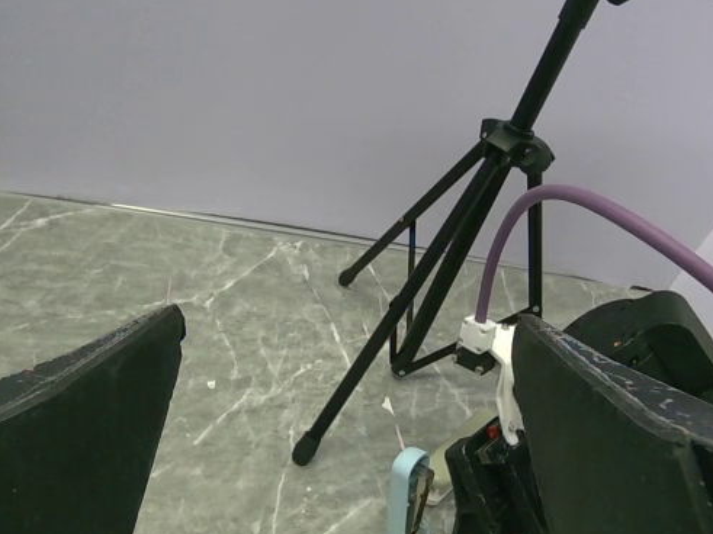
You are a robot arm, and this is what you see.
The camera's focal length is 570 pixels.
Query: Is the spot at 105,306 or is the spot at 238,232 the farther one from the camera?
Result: The spot at 238,232.
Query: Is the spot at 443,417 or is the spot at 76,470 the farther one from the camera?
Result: The spot at 443,417.
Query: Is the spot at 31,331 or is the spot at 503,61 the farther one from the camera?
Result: The spot at 503,61.
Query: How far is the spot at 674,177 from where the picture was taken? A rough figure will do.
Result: 881mm.
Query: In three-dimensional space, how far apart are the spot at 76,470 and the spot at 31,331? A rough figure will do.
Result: 490mm.
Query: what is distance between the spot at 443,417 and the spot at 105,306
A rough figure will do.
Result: 362mm.
